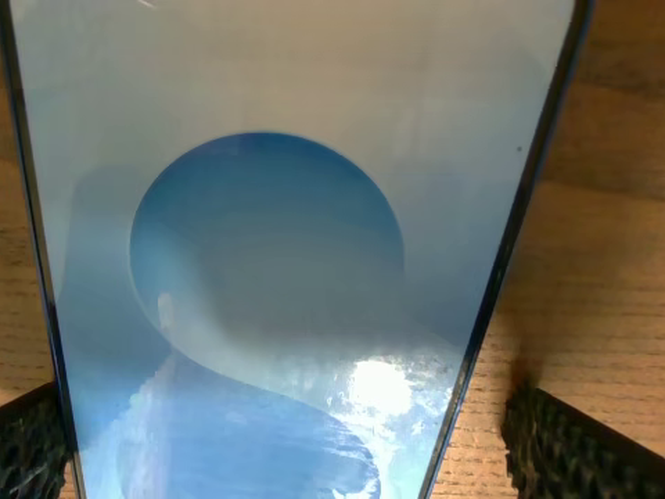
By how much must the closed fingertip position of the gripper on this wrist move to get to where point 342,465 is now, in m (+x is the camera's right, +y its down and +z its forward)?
(0.011, 0.016, 0.009)

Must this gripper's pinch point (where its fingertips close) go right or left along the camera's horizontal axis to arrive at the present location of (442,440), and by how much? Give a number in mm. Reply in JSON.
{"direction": "right", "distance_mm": 33}

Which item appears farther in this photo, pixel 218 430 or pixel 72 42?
pixel 218 430

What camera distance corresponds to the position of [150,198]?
74 millimetres

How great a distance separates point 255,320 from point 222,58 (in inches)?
1.84

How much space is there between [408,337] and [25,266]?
0.07m

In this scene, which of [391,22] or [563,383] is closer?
[391,22]

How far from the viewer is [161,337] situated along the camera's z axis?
0.09m

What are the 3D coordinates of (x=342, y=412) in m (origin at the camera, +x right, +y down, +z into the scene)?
(0.002, 0.035, 0.097)

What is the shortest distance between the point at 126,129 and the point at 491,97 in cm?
5.7

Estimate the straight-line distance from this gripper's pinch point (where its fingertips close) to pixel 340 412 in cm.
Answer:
1.1

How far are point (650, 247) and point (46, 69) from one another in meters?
0.11

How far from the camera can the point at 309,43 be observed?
66mm

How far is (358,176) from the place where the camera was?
75 millimetres

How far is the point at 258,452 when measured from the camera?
0.331 feet

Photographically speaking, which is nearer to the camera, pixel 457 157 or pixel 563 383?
pixel 457 157

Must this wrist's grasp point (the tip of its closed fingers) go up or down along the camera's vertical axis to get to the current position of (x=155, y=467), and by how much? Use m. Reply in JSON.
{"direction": "down", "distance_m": 0.017}

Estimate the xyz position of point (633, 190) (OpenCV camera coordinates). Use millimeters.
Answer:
(51, -10, 80)

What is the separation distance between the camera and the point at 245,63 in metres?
0.07

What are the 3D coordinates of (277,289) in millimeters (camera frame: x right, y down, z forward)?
(-10, 7, 83)

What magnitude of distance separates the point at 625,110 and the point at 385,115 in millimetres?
38

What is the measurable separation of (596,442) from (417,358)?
3.2cm

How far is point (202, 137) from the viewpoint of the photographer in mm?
71

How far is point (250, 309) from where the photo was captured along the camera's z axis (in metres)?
0.09

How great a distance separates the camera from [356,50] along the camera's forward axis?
0.220ft
